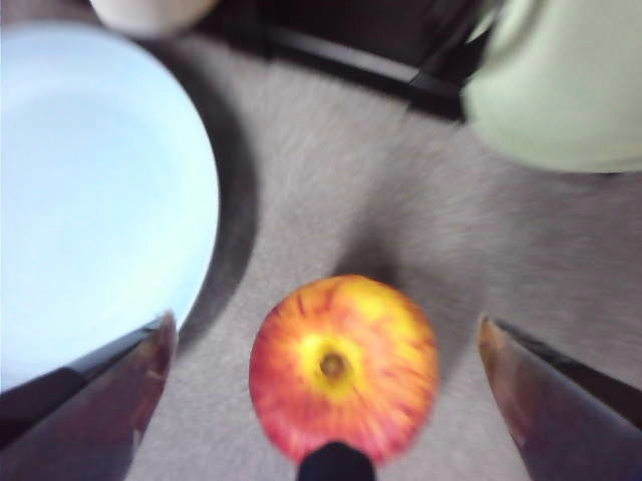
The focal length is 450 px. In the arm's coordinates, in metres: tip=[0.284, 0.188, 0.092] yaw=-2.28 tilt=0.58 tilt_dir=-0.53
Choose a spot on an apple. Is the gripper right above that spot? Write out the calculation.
Apple: at (345, 366)
Spot straight below the gripper: (335, 327)
Offset right in the picture ≈ 0.003 m
Offset up in the picture ≈ -0.013 m
Picture right, in the arm's axes = (cos(yaw), sin(yaw)) = (cos(-2.28), sin(-2.28)) = (-0.651, -0.759)
Picture up, in the arm's axes = (-sin(yaw), cos(yaw)) = (0.759, -0.651)
Move = offset right * picture right + offset up * picture up = 0.003 * (-0.651, -0.759) + (-0.013) * (0.759, -0.651) = (-0.012, 0.006) m
Goal = tip + move = (0.284, 0.188) + (-0.012, 0.006) = (0.272, 0.194) m
Distance to move = sqrt((-0.012)^2 + 0.006^2) = 0.013 m
Lined up (within 0.02 m)? 0.013 < 0.02, so yes
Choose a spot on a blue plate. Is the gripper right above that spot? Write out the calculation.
Blue plate: at (90, 199)
Spot straight below the gripper: (335, 327)
Offset right in the picture ≈ -0.135 m
Offset up in the picture ≈ 0.065 m
Picture right, in the arm's axes = (cos(yaw), sin(yaw)) = (cos(-2.28), sin(-2.28)) = (-0.651, -0.759)
Picture up, in the arm's axes = (-sin(yaw), cos(yaw)) = (0.759, -0.651)
Move = offset right * picture right + offset up * picture up = -0.135 * (-0.651, -0.759) + 0.065 * (0.759, -0.651) = (0.137, 0.060) m
Goal = tip + move = (0.284, 0.188) + (0.137, 0.060) = (0.421, 0.248) m
Distance to move = sqrt(0.137^2 + 0.060^2) = 0.150 m
Lined up (within 0.02 m)? 0.150 >= 0.02, so no
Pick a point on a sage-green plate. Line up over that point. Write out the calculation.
Sage-green plate: at (562, 86)
Spot straight below the gripper: (335, 327)
Offset right in the picture ≈ 0.088 m
Offset up in the picture ≈ 0.095 m
Picture right, in the arm's axes = (cos(yaw), sin(yaw)) = (cos(-2.28), sin(-2.28)) = (-0.651, -0.759)
Picture up, in the arm's axes = (-sin(yaw), cos(yaw)) = (0.759, -0.651)
Move = offset right * picture right + offset up * picture up = 0.088 * (-0.651, -0.759) + 0.095 * (0.759, -0.651) = (0.015, -0.129) m
Goal = tip + move = (0.284, 0.188) + (0.015, -0.129) = (0.299, 0.059) m
Distance to move = sqrt(0.015^2 + (-0.129)^2) = 0.130 m
Lined up already (within 0.02 m)? 0.130 >= 0.02, so no
